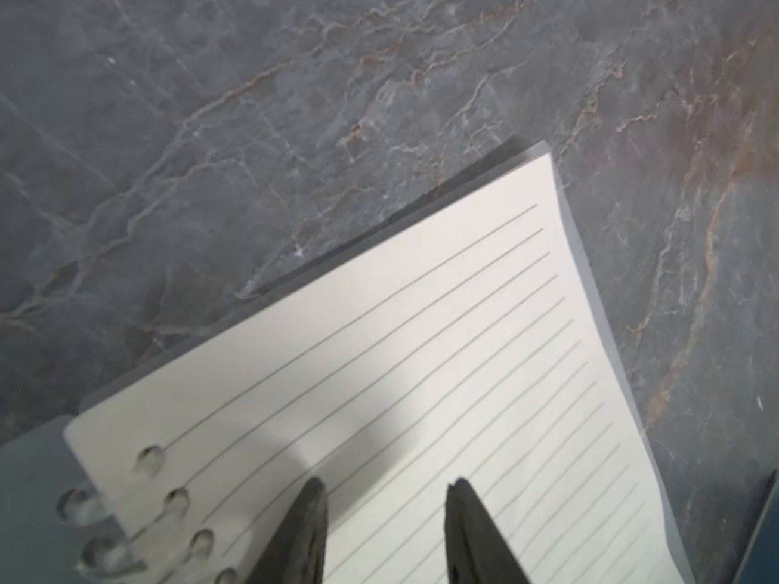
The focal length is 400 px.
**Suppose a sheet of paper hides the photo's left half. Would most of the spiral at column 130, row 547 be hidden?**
Yes

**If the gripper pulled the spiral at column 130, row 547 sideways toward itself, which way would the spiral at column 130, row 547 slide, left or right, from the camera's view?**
Right

